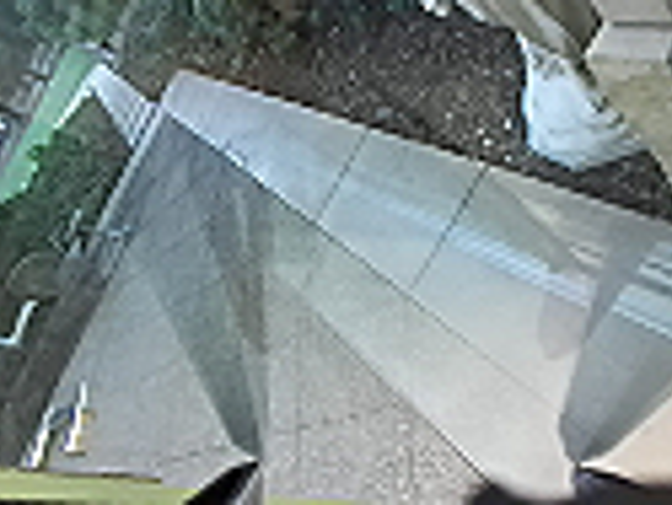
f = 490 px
pixel (400, 410) depth value: 1.40 m
spatial distance pixel (465, 255) to pixel (502, 448): 0.56 m
pixel (465, 255) z-depth: 1.47 m
pixel (518, 126) depth (from camera): 1.48 m
measured distance pixel (518, 126) to pixel (276, 400): 1.27 m
range to pixel (502, 448): 1.15 m
pixel (298, 421) distance from viewpoint: 1.67 m
straight-line distance pixel (400, 410) to pixel (298, 421): 0.43 m
